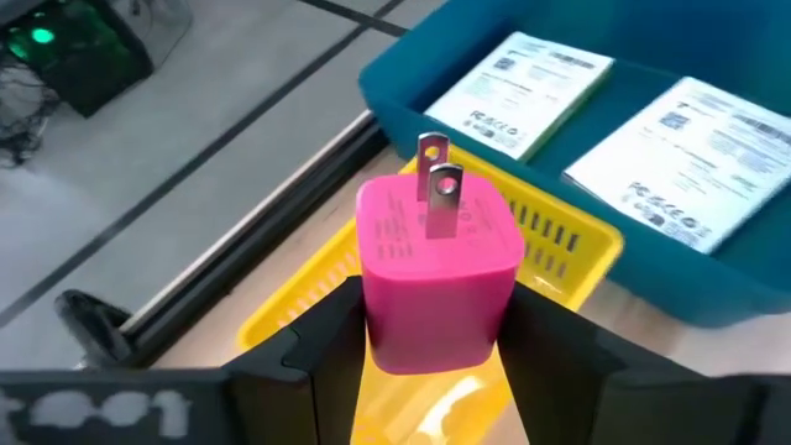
Of the yellow bin at (433,408) and the pink plug at (440,241), the camera is farther from the yellow bin.
Side to side, the width of the pink plug at (440,241) is about 34 millimetres.
